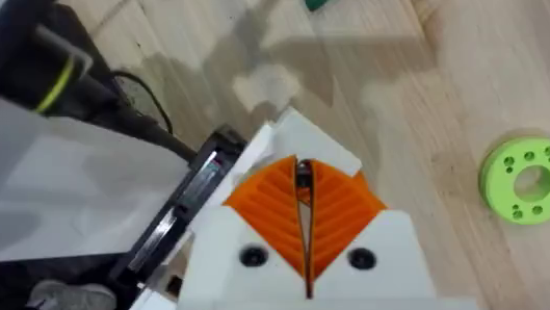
Operator: What's nearer the camera in this picture, the screw located at <303, 181> or the surface at <192, 185>?
Robot: the screw located at <303, 181>
Operator: What depth would a depth sensor at the camera report for the surface at <317, 200>? I need it in m. No need to be exact.
Robot: 0.14 m
Operator: Give me the range from the camera to the surface at <378, 84>. I need it in m. No need to be exact.
Robot: 0.36 m
Operator: So how far away from us is the surface at <147, 70> in this picture? I need it in m. No need to be exact.
Robot: 0.38 m
Operator: Let me know the depth of the surface at <291, 199>. I need it in m. No need to be exact.
Robot: 0.14 m
Operator: What is the direct line distance between the surface at <106, 198> and the screw located at <303, 181>? I need it in m. No need to be exact.
Robot: 0.08 m
